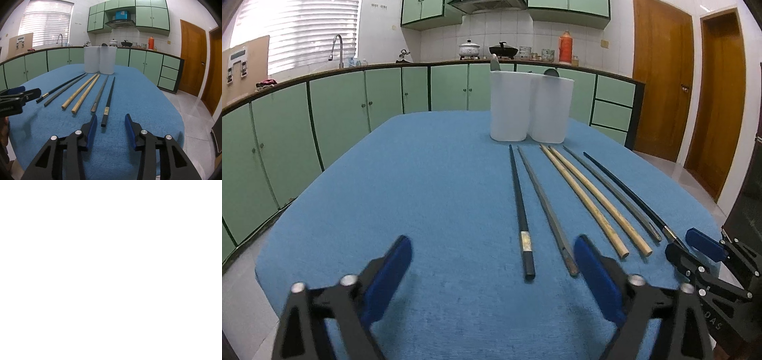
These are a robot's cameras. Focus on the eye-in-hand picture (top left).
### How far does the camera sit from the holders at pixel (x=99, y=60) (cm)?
34.7

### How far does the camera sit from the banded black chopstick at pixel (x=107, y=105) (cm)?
15.3

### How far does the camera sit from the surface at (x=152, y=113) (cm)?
14.1

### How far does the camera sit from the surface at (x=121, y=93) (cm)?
20.3

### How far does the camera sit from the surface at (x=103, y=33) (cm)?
222.8

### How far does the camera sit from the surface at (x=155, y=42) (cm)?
161.6

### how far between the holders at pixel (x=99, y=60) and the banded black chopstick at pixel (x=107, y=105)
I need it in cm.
26.0

